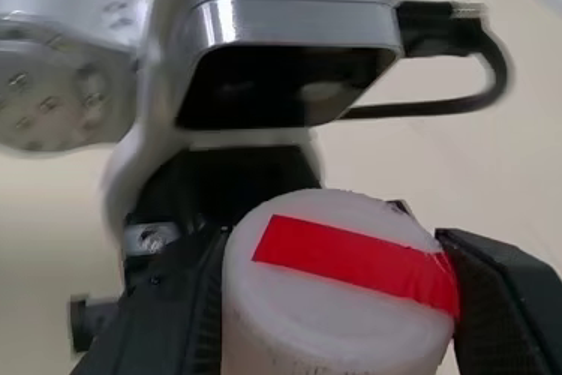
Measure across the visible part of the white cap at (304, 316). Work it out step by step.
Actual span ≈ 3.4 cm
Endpoints: (224, 315), (452, 319)
Span in pixels = √((452 − 224)² + (319 − 315)²) = 228 px
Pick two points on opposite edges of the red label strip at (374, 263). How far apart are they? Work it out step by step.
Actual span ≈ 3.1 cm
Endpoints: (264, 232), (457, 288)
Span in pixels = √((457 − 264)² + (288 − 232)²) = 201 px
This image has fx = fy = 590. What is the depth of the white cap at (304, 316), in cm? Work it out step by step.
Distance from the camera = focal length × actual span / span in pixels = 590 × 3.4 / 228 = 8.8 cm
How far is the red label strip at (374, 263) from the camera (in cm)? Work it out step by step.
Distance from the camera = focal length × actual span / span in pixels = 590 × 3.1 / 201 = 9.1 cm
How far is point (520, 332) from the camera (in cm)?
7.0
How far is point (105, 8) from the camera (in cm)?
20.4
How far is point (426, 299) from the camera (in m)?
0.09
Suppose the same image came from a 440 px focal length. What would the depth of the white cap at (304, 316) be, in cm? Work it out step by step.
Distance from the camera = focal length × actual span / span in pixels = 440 × 3.4 / 228 = 6.6 cm
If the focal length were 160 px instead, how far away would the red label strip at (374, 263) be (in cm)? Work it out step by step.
Distance from the camera = focal length × actual span / span in pixels = 160 × 3.1 / 201 = 2.5 cm
